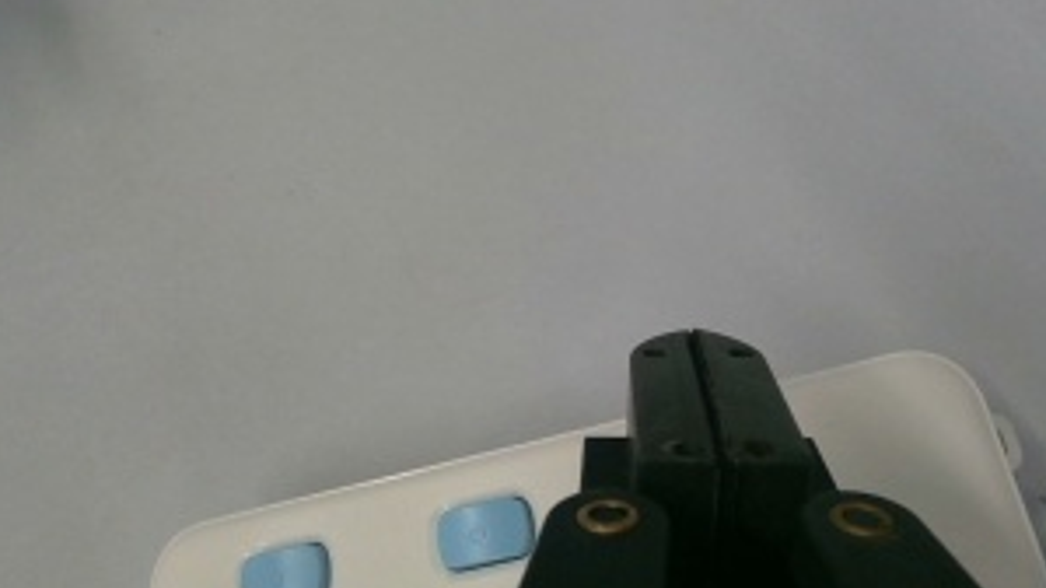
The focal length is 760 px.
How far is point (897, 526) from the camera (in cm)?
6.7
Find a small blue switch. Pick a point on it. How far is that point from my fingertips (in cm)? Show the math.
Where the fingertips would meet: pixel (671, 380), depth: about 11.2 cm
Small blue switch: pixel (484, 530), depth: about 14.1 cm
Ahead = object depth - fingertip depth = 14.1 - 11.2 = 2.9 cm
Right of the fingertips: about -3.2 cm
Down from the fingertips: about 3.0 cm
Distance = sqrt(ahead^2 + right^2 + down^2) = sqrt(2.9^2 + (-3.2)^2 + 3.0^2) = 5.3 cm
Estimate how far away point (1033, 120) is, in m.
0.17
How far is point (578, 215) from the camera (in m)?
0.19
